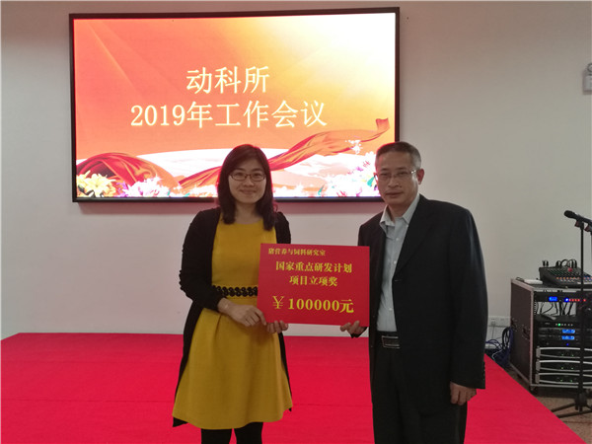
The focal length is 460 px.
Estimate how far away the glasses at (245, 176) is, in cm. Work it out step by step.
Edge pixels: (229, 176), (265, 176)
Actual size ≈ 13.8 cm
Apparent size = 265 - 229 = 36 px
Depth = focal length * actual size / apparent size = 460 * 13.8 / 36 = 176.3 cm
